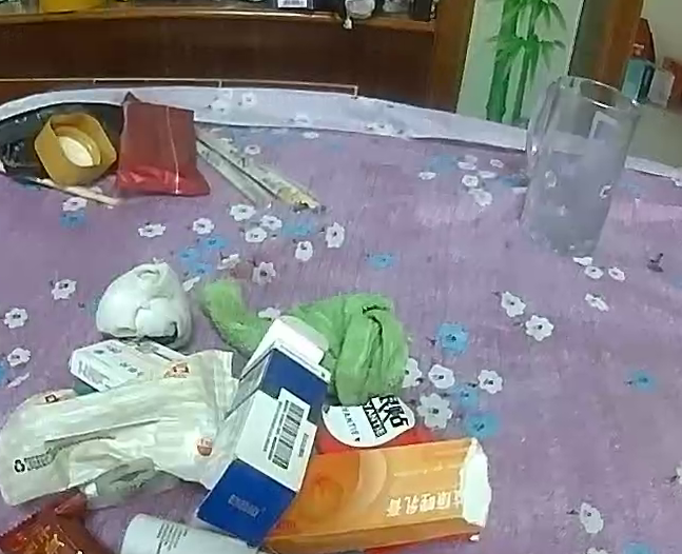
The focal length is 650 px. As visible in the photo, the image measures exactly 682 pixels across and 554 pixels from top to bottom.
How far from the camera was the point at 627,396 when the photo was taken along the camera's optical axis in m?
0.426

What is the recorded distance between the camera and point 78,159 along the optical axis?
0.553 meters

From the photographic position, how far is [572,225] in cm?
57.0

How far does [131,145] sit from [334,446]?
0.382m

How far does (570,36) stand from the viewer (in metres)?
1.008

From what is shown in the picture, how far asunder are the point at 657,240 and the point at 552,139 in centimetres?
16.8

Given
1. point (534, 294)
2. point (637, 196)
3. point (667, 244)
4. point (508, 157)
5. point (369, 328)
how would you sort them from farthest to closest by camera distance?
point (508, 157) → point (637, 196) → point (667, 244) → point (534, 294) → point (369, 328)

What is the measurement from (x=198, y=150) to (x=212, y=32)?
1.056 feet

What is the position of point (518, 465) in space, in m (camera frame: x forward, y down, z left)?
(0.364, 0.109, -0.107)

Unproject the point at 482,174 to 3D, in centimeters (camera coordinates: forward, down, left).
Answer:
(68.7, -11.3, -15.3)

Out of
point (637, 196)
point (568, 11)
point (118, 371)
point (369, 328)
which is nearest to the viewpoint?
point (118, 371)

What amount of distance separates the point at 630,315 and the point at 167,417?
0.393m

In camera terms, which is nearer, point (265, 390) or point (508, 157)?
point (265, 390)

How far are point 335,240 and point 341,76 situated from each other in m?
0.473

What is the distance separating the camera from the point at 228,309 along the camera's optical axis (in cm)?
42.2

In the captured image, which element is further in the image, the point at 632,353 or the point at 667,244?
the point at 667,244

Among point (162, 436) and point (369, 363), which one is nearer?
point (162, 436)

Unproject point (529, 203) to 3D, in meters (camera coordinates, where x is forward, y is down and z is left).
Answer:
(0.591, -0.072, -0.178)

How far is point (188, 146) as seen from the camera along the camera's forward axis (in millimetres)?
622

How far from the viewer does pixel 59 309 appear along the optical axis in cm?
42.9

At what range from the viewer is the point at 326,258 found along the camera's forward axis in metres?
0.512

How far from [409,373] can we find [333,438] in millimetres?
98

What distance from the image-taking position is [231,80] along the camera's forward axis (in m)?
0.918
